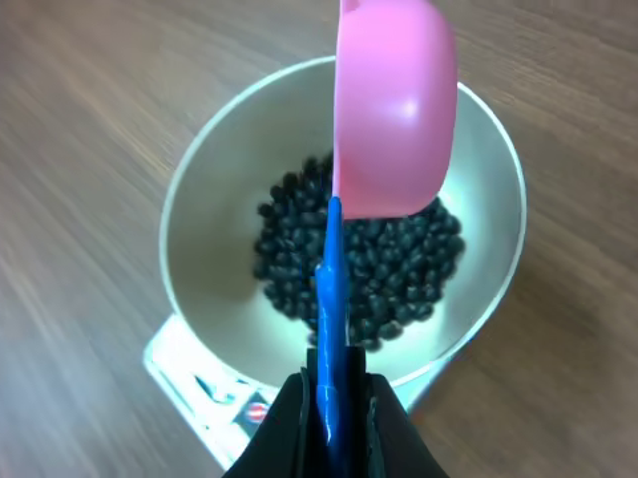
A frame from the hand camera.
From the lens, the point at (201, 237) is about nine inches away.
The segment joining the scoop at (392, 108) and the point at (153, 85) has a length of fourteen inches.
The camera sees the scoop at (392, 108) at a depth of five inches.
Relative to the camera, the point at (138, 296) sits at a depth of thirteen inches.
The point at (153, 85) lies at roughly sixteen inches from the camera.
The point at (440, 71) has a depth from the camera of five inches.
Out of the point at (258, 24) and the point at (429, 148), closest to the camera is the point at (429, 148).
